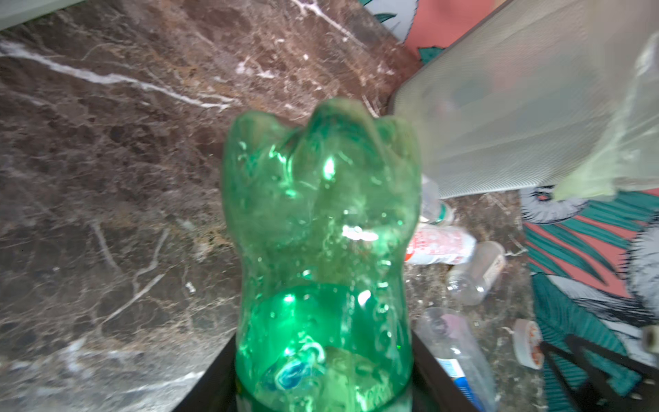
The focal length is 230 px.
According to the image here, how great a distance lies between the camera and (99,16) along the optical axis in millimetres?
193

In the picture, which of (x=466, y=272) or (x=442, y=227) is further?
(x=466, y=272)

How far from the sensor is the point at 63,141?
0.555 ft

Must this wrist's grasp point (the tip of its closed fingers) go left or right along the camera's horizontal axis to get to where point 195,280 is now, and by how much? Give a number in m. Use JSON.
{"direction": "left", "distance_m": 0.109}

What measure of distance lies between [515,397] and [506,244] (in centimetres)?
30.3

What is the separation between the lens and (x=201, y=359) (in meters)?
0.193

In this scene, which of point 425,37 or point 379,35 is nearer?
point 379,35

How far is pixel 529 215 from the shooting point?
0.733 meters

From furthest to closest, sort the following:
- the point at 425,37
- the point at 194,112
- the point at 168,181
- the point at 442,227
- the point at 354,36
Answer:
1. the point at 425,37
2. the point at 354,36
3. the point at 442,227
4. the point at 194,112
5. the point at 168,181

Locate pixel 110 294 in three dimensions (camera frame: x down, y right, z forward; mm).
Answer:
(66, -156, 169)

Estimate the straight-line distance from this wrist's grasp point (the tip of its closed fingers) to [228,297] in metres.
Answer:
0.150

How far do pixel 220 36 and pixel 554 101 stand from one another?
34.2 cm

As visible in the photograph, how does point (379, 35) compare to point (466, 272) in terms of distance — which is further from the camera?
point (379, 35)

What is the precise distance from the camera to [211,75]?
238 mm

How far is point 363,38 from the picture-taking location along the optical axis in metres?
0.393

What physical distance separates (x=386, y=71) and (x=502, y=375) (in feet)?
1.970

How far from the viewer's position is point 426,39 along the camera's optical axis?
49.3cm

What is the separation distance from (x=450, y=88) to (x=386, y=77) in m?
0.144

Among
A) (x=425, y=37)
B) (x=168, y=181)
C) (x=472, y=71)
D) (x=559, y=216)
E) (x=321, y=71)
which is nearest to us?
(x=168, y=181)

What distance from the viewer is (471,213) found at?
508 mm

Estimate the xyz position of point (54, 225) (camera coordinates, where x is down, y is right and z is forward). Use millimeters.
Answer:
(17, -186, 160)

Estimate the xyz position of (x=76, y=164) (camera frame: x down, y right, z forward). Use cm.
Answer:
(-2.3, -18.2, 17.1)

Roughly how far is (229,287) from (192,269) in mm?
36

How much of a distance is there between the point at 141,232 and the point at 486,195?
2.201 feet

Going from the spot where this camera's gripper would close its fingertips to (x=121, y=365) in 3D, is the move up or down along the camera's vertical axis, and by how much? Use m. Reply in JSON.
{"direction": "down", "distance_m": 0.061}

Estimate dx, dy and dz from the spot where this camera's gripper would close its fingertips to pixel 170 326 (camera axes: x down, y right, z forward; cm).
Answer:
(4.5, -12.1, 9.2)

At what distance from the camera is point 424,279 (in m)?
0.379
